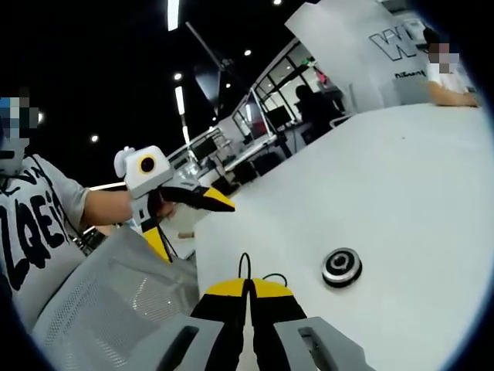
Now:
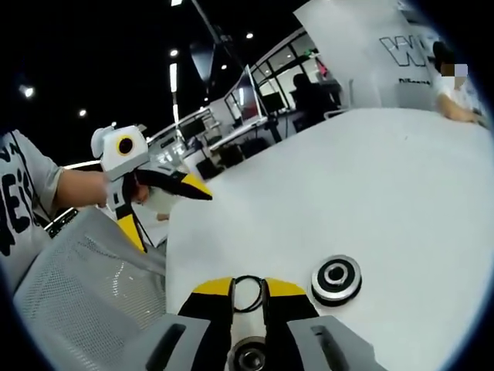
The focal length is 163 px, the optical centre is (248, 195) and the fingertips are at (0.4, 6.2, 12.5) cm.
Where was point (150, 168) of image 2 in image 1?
[173, 184]
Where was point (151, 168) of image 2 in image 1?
[174, 184]
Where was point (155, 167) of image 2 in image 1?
[178, 183]
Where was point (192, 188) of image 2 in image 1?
[215, 201]
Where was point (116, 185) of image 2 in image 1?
[141, 202]
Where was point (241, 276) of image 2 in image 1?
[268, 274]
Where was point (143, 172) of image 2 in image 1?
[167, 189]
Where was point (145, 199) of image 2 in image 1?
[170, 215]
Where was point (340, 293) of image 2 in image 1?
[344, 275]
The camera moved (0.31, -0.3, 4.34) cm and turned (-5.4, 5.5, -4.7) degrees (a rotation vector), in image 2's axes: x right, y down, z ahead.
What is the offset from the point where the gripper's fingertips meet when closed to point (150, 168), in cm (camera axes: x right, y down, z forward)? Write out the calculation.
Match in image 1: (173, 184)
Lens distortion: too large to triangulate
Depth ≈ 20.6 cm
Right of the camera ≈ -14.5 cm
Down from the camera ≈ -4.1 cm
Offset = (right, down, depth) − fingertips = (-14.5, -4.1, 20.6) − (0.4, 6.2, 12.5) = (-14.9, -10.3, 8.1) cm
Between the fingers? no
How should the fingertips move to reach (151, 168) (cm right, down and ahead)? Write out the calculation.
Match in image 1: (174, 184)
Lens distortion: too large to triangulate
Depth ≈ 20.7 cm
Right of the camera ≈ -14.3 cm
Down from the camera ≈ -4.1 cm
Offset = (right, down, depth) − fingertips = (-14.3, -4.1, 20.7) − (0.4, 6.2, 12.5) = (-14.7, -10.3, 8.2) cm
Between the fingers? no
